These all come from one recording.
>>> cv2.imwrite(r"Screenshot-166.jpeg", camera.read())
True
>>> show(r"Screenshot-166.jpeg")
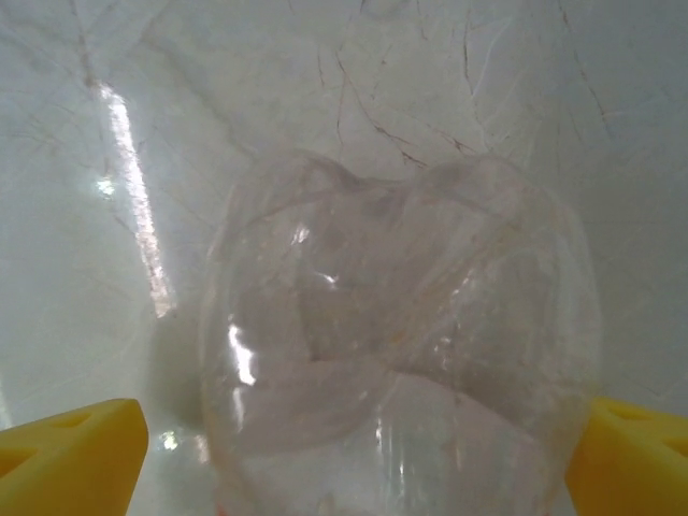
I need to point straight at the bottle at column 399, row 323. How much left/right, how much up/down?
12 millimetres to the right; 17 millimetres up.
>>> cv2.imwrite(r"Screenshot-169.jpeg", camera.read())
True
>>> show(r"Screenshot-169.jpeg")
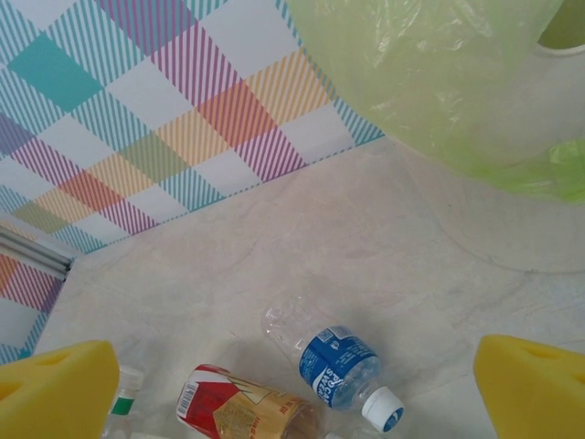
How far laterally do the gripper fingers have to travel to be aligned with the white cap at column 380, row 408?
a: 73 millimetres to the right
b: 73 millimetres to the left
a
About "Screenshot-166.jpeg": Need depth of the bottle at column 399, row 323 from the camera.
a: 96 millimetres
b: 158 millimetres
a
